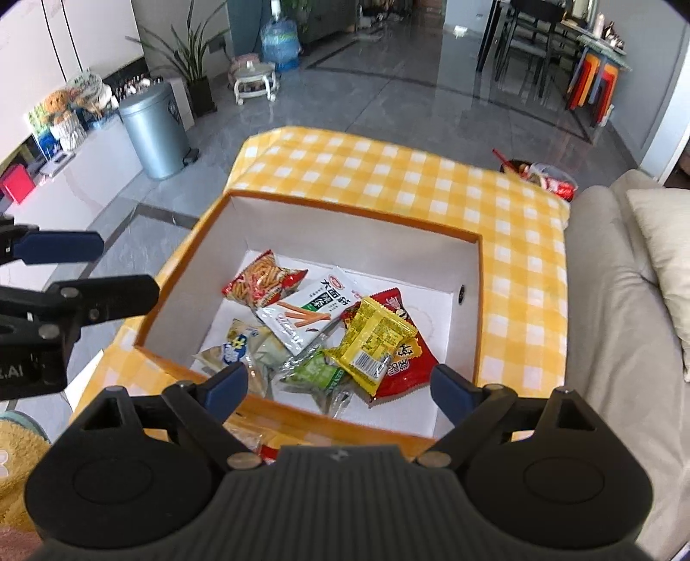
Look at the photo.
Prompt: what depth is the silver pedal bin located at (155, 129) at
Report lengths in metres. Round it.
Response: 1.03

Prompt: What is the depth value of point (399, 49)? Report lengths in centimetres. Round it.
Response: 228

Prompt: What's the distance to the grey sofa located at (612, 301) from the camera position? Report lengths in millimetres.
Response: 451

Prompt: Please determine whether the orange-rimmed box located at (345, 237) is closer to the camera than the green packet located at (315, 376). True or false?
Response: False

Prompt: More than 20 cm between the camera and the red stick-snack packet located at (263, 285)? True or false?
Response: True

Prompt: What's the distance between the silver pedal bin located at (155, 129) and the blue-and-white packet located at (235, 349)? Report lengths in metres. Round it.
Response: 1.22

